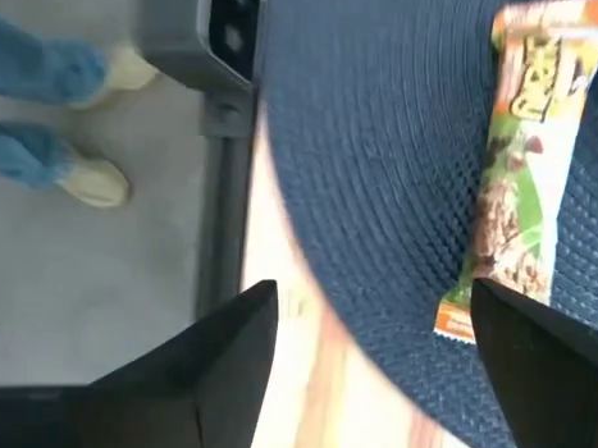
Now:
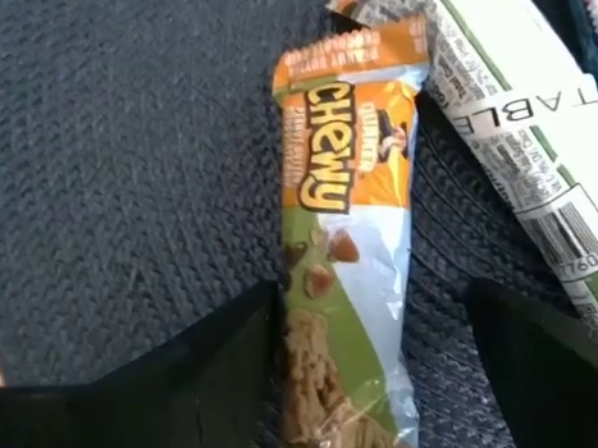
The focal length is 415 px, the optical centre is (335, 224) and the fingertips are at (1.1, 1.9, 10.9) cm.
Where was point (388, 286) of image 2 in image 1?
[557, 173]
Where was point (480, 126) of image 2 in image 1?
out of view
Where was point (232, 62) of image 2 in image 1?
[460, 9]
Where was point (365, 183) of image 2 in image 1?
[558, 106]
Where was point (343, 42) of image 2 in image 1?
[556, 5]
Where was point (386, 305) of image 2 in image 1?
[554, 184]
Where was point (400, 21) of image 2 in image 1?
out of view
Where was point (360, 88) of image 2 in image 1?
[566, 40]
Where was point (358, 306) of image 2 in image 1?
[537, 182]
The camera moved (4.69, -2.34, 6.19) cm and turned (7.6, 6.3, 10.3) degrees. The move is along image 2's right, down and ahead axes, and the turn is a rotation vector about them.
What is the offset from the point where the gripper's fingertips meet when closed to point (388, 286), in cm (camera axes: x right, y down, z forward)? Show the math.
Match in image 1: (557, 173)
Lens distortion: small
Corrected for the turn = (557, 173) rotated by (-7.6, -6.3, -10.3) degrees = (492, 197)
Disparity in x = 492 - 388 = 104 px
Pixels from centre = 492 - 335 = 157 px
Depth = (focal length * move right - pixels from centre * move ahead) / disparity = (415 * 4.69 - 157 * 6.19) / 104 = (1946.35 - 971.83) / 104 = 974.52 / 104 = 9.4 cm
Right of the camera = (x - centre x) * depth / focal length = (388 - 335) * 9.4 / 415 = 1.2 cm
Down from the camera = (y - centre y) * depth / focal length = (286 - 224) * 9.4 / 415 = 1.4 cm
From the fingertips = (right, down, depth) - fingertips = (1.2, 1.4, 9.4) - (1.1, 1.9, 10.9) = (0.1, -0.5, -1.5) cm
If I closed now, would that point be between the fingertips? yes
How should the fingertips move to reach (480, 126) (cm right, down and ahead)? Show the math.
Match in image 1: out of view, so can't triangulate
Depth ≈ 9.7 cm
Right of the camera = (x - centre x) * depth / focal length = (480 - 335) * 9.7 / 415 = 3.4 cm
Down from the camera = (y - centre y) * depth / focal length = (126 - 224) * 9.7 / 415 = -2.3 cm
From the fingertips = (right, down, depth) - fingertips = (3.4, -2.3, 9.7) - (1.1, 1.9, 10.9) = (2.3, -4.2, -1.2) cm
If I closed now, would that point be between the fingertips? no
